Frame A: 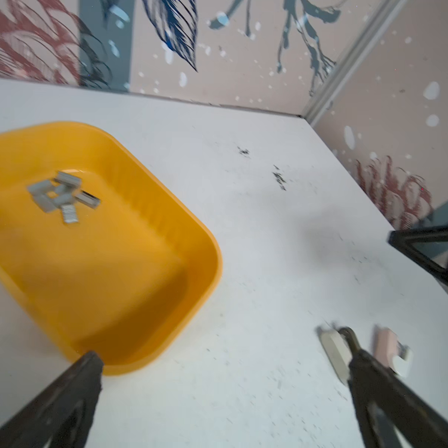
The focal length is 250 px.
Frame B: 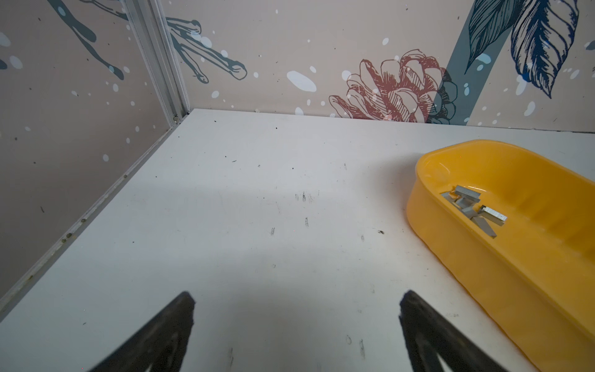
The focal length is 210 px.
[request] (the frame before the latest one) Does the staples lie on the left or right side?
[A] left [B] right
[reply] [A]
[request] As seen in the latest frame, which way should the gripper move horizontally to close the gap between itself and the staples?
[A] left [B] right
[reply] [B]
